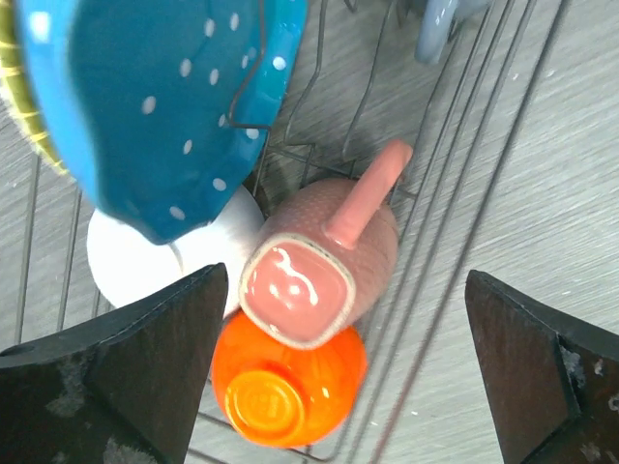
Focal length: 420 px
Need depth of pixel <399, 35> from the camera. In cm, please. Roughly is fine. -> The depth is 27 cm.
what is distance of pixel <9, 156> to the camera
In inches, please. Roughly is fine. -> 14 in from the camera.
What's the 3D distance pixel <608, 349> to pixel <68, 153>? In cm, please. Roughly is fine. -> 15 cm
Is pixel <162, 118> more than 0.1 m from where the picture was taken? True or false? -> True
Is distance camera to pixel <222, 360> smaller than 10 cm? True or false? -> False
